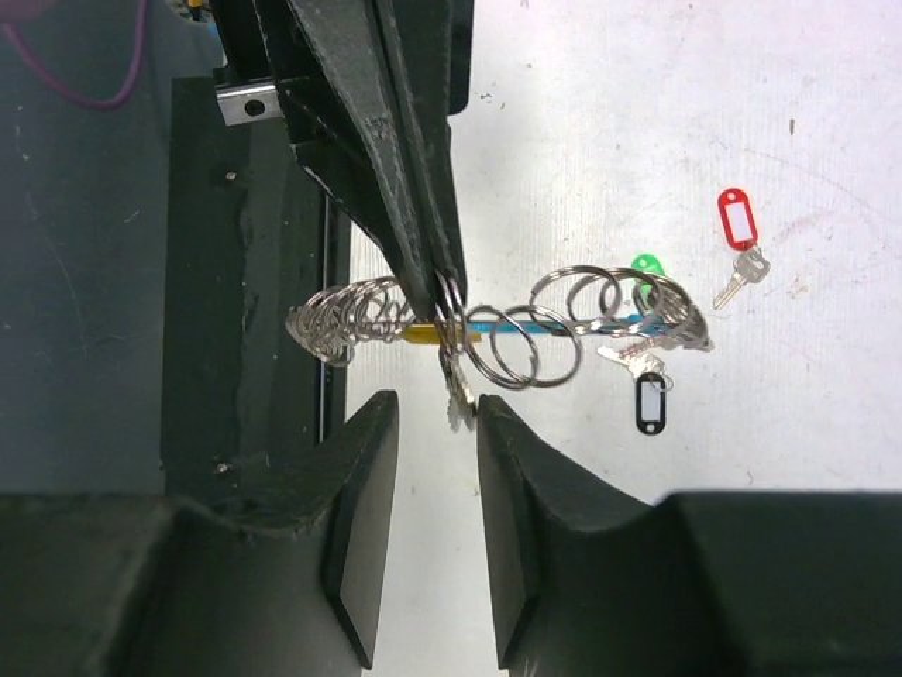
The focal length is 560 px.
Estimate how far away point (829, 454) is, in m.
0.41
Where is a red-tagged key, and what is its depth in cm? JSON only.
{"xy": [734, 205], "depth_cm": 42.6}
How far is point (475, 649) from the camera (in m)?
0.43
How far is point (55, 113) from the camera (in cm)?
48.1
